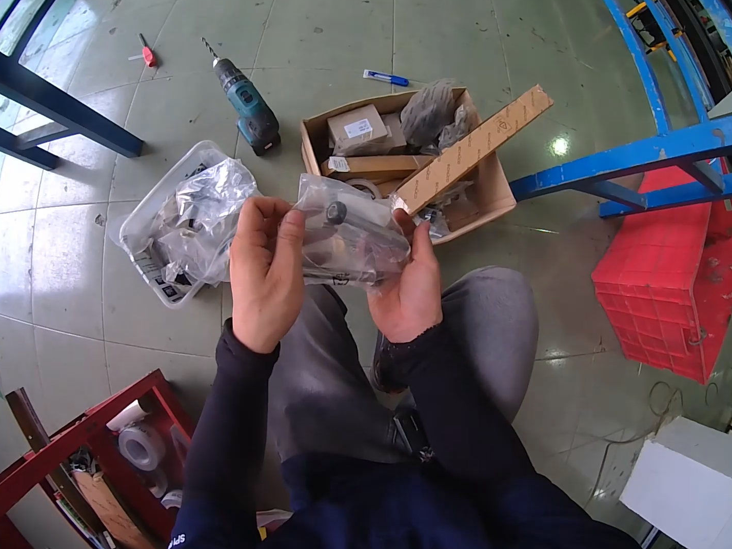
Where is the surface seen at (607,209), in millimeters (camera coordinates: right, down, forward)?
(849, -231, 856)

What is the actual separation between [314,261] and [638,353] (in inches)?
48.99

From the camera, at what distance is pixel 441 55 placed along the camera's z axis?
2.704 ft

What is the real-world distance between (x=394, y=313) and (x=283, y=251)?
0.457 ft

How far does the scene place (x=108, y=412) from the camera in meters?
0.40

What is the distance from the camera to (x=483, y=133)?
59.4 cm

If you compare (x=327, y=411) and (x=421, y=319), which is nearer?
(x=421, y=319)

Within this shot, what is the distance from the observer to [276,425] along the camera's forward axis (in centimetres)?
42.2

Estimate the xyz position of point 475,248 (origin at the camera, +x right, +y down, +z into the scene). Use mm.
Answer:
(311, -75, 864)

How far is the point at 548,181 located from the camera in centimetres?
66.0

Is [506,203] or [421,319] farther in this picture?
[506,203]

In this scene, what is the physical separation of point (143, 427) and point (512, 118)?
1.18 meters

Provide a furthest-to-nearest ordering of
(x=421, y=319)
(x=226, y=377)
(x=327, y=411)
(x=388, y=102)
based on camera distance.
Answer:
(x=388, y=102)
(x=327, y=411)
(x=421, y=319)
(x=226, y=377)

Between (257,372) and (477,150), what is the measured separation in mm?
590

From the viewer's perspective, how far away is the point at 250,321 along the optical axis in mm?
246

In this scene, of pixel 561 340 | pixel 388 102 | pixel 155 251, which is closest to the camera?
pixel 388 102

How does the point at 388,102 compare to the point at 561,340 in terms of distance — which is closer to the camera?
the point at 388,102

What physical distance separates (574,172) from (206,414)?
0.80 m

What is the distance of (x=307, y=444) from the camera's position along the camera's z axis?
1.302ft

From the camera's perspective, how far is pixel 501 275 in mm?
353

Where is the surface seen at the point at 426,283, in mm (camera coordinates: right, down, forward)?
(61, 9, 320)

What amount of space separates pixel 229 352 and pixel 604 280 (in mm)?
1062

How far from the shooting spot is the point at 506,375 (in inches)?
13.16
